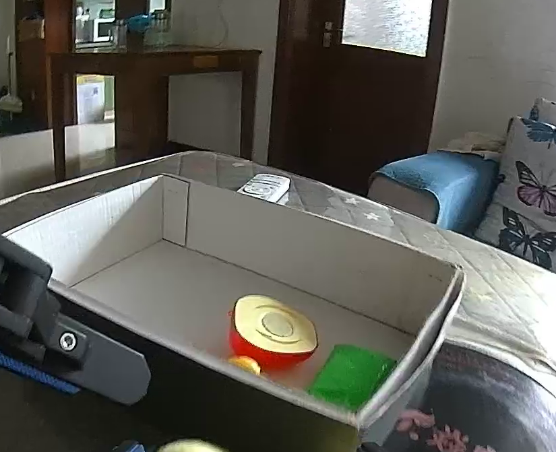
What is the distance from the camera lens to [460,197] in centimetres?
136.3

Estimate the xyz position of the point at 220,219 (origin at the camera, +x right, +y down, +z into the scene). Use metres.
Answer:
(-0.049, -0.006, 0.429)

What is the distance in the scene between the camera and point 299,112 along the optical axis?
100.73 inches

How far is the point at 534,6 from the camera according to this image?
1599mm

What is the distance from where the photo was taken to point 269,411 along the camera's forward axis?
201mm

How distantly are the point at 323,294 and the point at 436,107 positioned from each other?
5.852ft

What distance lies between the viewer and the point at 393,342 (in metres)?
0.35

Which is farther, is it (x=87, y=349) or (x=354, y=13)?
(x=354, y=13)

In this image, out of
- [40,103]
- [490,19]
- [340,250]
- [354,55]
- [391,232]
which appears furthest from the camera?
[40,103]

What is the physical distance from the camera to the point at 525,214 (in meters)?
1.43

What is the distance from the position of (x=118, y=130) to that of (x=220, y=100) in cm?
92.8

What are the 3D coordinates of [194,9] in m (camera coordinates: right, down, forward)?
(-0.447, -1.252, 2.640)

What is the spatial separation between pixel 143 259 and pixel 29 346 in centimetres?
32.1

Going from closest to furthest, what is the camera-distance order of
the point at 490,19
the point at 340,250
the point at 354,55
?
the point at 340,250
the point at 490,19
the point at 354,55

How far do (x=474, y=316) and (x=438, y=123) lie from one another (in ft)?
5.64

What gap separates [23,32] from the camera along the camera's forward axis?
4.01 meters

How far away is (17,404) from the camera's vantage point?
0.26 meters

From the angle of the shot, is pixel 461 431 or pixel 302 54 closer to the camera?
pixel 461 431

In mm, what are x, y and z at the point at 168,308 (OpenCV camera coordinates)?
(-82, 61, 367)

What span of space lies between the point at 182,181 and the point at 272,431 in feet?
0.90

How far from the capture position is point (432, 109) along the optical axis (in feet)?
6.51

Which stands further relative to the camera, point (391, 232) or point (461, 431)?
point (391, 232)

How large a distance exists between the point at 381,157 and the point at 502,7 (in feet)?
3.08
